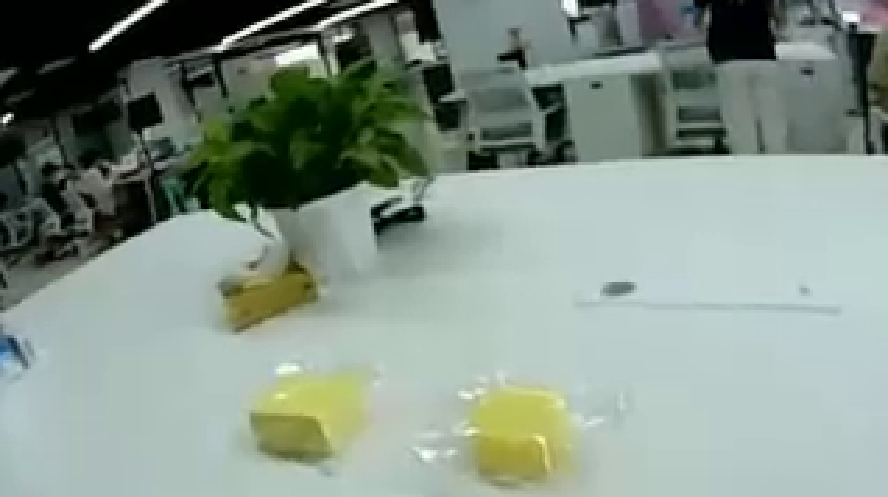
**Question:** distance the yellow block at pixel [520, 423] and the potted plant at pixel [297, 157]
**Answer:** 48.5 cm

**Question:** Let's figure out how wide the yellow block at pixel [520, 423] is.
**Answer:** 7.3 cm

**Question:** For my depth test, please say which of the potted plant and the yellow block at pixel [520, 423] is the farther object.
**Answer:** the potted plant

